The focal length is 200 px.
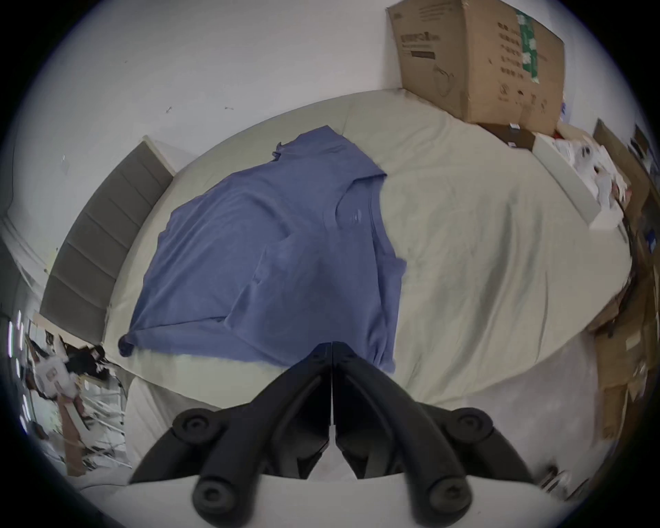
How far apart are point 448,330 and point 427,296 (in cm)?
4.7

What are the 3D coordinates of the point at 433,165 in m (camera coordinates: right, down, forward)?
(0.203, -0.192, 0.316)

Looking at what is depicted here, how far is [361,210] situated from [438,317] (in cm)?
19.2

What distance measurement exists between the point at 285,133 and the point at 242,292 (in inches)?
23.82

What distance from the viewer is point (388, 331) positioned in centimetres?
20.0

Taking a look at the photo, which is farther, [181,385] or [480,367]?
[181,385]

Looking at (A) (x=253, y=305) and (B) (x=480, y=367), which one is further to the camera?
(A) (x=253, y=305)

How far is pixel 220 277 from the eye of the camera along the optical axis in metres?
0.312

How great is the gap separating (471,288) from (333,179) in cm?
30.0

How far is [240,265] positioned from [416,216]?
0.964 feet

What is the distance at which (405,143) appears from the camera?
374 millimetres

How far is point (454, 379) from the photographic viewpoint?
0.154 metres

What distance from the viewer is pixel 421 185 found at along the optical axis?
29.6cm

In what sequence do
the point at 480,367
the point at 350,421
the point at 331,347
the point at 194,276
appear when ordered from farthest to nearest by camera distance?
the point at 194,276 > the point at 480,367 > the point at 331,347 > the point at 350,421

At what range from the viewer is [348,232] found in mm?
281

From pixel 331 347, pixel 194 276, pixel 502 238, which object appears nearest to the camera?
pixel 331 347

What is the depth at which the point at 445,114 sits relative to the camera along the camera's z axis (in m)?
0.443

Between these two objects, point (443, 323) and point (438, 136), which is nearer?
point (443, 323)

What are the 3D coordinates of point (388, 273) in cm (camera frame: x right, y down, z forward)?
(7.2, 1.1, 23.3)

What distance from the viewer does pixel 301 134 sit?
521 mm

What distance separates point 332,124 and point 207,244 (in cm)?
51.4

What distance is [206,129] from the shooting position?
2.667 feet

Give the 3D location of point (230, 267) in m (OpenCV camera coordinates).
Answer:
(-0.175, 0.005, 0.317)
